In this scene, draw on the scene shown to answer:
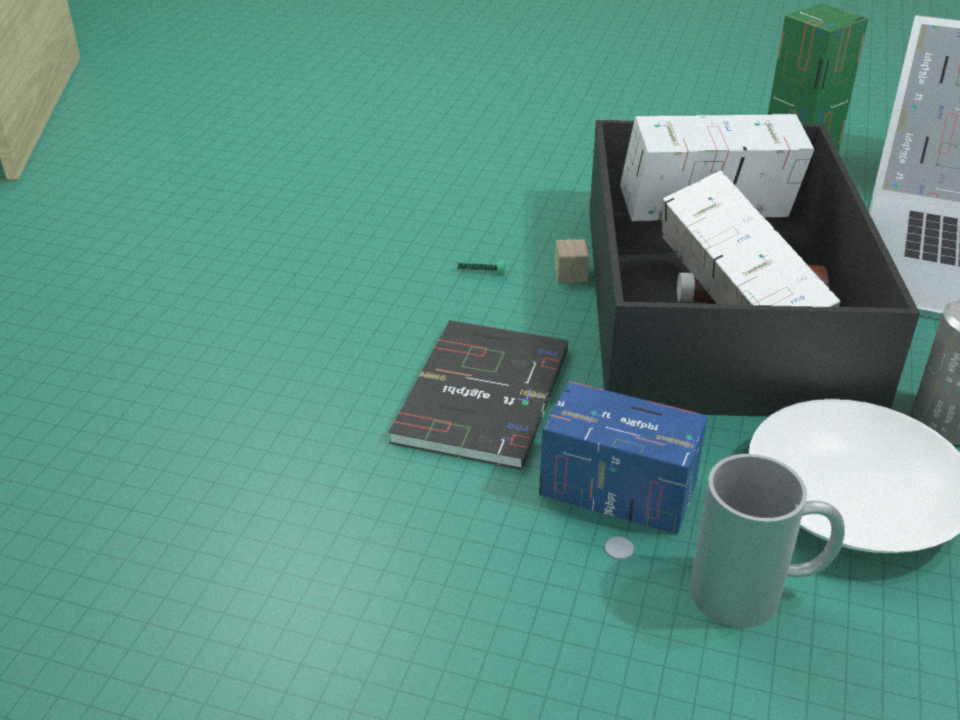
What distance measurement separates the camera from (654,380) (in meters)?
0.966

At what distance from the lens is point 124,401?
1.003 metres

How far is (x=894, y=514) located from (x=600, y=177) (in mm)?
460

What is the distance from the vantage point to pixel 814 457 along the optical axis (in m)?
0.935

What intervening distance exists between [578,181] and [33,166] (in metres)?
0.710

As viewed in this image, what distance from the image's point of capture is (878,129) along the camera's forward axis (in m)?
1.480

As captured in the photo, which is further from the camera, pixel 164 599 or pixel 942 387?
pixel 942 387

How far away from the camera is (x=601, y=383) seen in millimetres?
1026

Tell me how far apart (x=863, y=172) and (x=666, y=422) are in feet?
2.245

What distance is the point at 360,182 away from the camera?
4.440 feet

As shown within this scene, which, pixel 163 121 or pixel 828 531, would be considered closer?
pixel 828 531

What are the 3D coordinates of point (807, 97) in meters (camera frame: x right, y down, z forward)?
(0.399, -0.319, 1.293)

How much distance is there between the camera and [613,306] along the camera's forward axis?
94.1 cm

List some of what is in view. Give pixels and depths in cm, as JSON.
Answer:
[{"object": "coin", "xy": [619, 548], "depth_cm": 85.3}, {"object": "bowl", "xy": [868, 472], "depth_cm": 92.1}]

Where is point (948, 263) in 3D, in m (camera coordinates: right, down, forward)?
(0.519, -0.107, 1.176)

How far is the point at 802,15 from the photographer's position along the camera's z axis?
1.273m

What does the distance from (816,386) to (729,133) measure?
1.001ft

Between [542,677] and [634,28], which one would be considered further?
[634,28]
